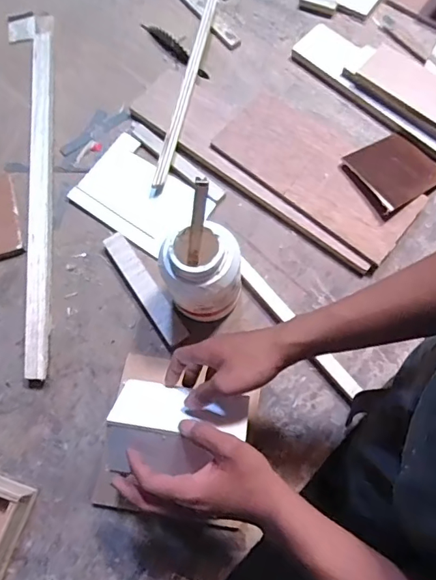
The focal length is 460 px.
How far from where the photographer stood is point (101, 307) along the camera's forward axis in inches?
26.04

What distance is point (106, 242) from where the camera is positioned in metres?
0.674

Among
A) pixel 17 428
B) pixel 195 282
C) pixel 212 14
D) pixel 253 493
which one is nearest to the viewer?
pixel 253 493

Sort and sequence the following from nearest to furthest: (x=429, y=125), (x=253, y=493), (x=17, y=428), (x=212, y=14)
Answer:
(x=253, y=493)
(x=17, y=428)
(x=429, y=125)
(x=212, y=14)

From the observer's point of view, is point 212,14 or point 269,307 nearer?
point 269,307

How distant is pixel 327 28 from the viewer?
30.95 inches

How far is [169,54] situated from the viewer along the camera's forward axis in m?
0.801

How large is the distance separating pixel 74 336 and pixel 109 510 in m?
0.230

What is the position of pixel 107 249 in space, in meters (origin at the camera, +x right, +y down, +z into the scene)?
(-0.162, -0.060, 0.673)

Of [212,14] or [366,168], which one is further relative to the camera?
[212,14]

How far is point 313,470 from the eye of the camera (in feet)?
1.926

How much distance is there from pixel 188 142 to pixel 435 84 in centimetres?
40.7

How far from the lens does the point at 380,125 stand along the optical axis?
727mm

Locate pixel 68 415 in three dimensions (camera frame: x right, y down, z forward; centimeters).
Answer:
(-19.9, 16.6, 61.8)

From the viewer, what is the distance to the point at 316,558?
387 millimetres

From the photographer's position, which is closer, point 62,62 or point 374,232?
point 374,232

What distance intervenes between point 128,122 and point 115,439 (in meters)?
0.504

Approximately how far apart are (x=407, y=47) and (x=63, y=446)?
819 mm

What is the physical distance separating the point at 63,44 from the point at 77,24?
0.200ft

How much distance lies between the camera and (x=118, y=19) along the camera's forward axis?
0.840 meters

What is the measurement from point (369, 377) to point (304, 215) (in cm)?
24.3

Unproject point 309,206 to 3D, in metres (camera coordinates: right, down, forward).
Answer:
(0.135, -0.122, 0.666)

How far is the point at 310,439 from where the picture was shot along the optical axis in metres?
0.596
